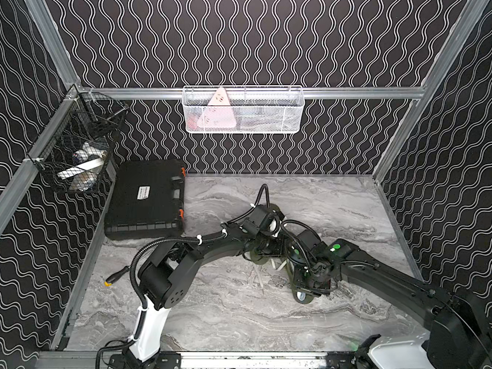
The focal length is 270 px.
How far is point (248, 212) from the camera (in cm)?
77.4
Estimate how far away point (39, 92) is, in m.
0.776
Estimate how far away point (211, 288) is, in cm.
91.4
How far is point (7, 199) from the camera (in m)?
0.634
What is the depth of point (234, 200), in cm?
115.2
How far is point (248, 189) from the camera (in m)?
1.187
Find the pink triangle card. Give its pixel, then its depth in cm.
(210, 116), 89.7 cm
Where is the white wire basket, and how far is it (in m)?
(263, 113), 0.966 m
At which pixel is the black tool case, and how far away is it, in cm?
(147, 199), 105.4 cm
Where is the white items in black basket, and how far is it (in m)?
(87, 161), 0.761 m
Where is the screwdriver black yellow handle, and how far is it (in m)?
(113, 276), 0.915 m
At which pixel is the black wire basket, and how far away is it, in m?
(75, 152), 0.856 m
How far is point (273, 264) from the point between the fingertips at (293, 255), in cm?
9.0
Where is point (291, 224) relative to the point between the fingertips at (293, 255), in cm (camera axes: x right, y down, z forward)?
-2.0, -10.3, -6.1
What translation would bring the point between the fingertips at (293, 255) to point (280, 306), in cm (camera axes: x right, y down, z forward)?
-4.7, 15.8, -2.3
